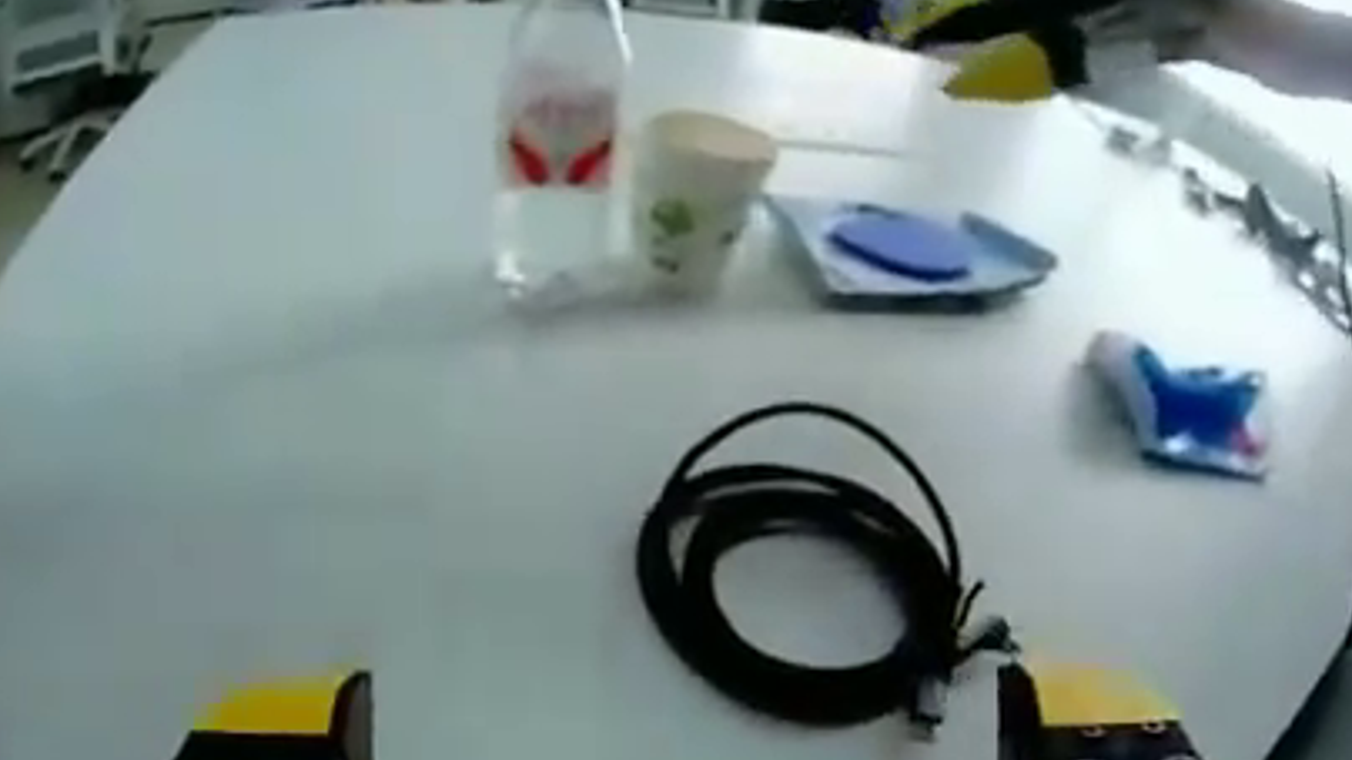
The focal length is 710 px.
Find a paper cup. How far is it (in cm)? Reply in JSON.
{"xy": [704, 169], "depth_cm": 32.3}
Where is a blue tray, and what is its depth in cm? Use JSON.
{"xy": [1008, 262], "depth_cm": 46.9}
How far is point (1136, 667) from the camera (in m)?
0.22
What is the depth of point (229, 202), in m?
0.38
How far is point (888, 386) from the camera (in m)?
0.34
